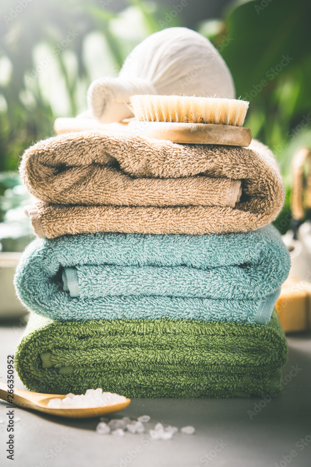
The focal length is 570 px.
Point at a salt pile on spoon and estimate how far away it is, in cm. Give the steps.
Location: (86, 399)
Opposite edges: (47, 403), (126, 398)
Span in the image = √((126 − 47)² + (403 − 398)²) = 79 px
Physical span ≈ 7.1 cm
Distance from the camera = focal length × physical span / span in the image = 570 × 7.1 / 79 = 51.2 cm
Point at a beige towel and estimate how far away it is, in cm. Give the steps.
Location: (148, 185)
Opposite edges: (24, 181), (283, 189)
Span in the image = √((283 − 24)² + (189 − 181)²) = 259 px
Physical span ≈ 24.0 cm
Distance from the camera = focal length × physical span / span in the image = 570 × 24.0 / 259 = 52.8 cm
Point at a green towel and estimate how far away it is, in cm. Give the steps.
Location: (153, 357)
Opposite edges: (15, 355), (286, 359)
Span in the image = √((286 − 15)² + (359 − 355)²) = 271 px
Physical span ≈ 26.4 cm
Distance from the camera = focal length × physical span / span in the image = 570 × 26.4 / 271 = 55.5 cm
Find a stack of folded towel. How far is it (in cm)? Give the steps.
Location: (151, 267)
Opposite edges: (20, 168), (281, 364)
Span in the image = √((281 − 20)² + (364 − 168)²) = 326 px
Physical span ≈ 31.2 cm
Distance from the camera = focal length × physical span / span in the image = 570 × 31.2 / 326 = 54.6 cm
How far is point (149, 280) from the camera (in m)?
0.54
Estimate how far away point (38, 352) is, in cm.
54.5
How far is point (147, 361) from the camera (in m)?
0.56
